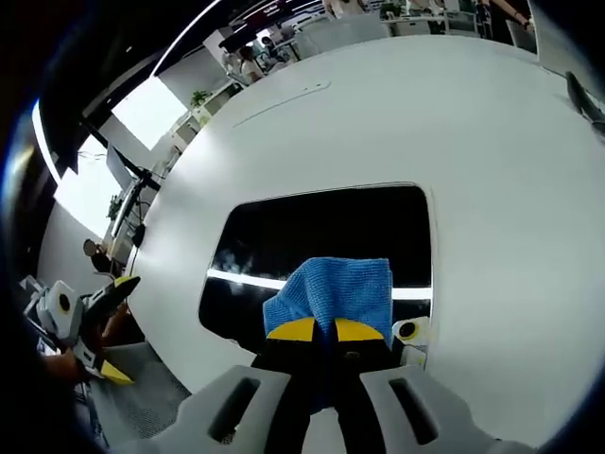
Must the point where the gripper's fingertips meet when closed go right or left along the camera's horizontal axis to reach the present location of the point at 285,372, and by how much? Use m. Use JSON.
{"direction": "left", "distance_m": 0.021}

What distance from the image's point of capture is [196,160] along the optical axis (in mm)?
510

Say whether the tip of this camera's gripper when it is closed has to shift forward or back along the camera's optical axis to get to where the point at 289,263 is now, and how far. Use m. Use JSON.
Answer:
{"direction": "forward", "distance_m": 0.041}

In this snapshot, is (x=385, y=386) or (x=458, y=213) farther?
(x=458, y=213)

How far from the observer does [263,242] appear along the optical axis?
196mm

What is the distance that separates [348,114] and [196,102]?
510.4 centimetres

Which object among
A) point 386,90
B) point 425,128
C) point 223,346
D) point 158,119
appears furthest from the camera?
point 158,119

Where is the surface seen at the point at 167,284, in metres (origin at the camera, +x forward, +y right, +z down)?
(0.258, -0.242, 0.091)

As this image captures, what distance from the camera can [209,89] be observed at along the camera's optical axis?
3.822 metres

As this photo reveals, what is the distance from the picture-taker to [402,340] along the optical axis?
0.330ft

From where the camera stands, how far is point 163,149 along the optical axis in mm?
3615

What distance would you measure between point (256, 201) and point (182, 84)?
5.818m

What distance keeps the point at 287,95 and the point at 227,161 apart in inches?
9.54

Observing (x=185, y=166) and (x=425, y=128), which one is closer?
(x=425, y=128)

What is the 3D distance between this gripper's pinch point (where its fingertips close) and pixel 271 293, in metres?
0.058

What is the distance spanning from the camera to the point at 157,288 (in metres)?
0.274

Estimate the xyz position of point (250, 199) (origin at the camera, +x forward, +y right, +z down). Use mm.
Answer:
(248, -80, -40)

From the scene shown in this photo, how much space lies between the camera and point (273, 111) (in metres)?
0.393

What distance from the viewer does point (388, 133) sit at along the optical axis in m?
0.200

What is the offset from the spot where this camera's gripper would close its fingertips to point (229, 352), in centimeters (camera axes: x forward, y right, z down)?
(2.6, -9.3, 6.4)

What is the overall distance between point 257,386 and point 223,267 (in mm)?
174

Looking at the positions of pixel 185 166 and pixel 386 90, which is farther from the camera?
pixel 185 166

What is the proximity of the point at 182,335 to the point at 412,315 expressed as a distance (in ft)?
0.856

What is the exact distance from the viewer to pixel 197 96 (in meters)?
3.332

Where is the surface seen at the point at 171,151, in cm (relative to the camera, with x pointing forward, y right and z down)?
(384.5, -361.5, -199.0)

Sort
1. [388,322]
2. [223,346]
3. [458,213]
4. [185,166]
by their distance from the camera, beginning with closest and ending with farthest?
[388,322] → [458,213] → [223,346] → [185,166]

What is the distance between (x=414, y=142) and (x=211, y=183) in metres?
0.347
